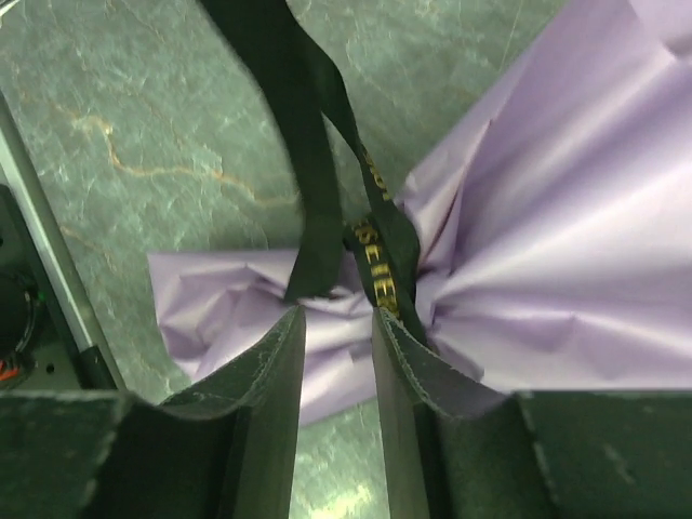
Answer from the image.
z offset pixel column 230, row 227 from pixel column 324, row 269: 73 mm
sensor-to-ribbon located at column 385, row 265 distance: 201 mm
range offset pixel column 145, row 376 behind pixel column 438, row 288: 87 mm
closest to lens, pixel column 573, row 356 or pixel column 72, row 317: Pixel column 573, row 356
